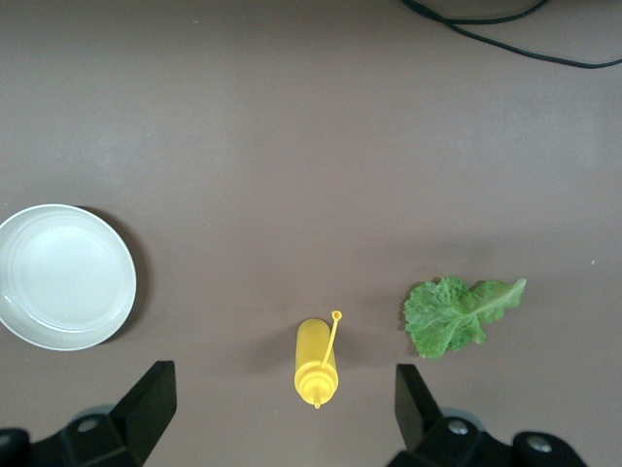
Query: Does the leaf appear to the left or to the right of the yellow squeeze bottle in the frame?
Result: right
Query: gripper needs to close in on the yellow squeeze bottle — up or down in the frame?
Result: down
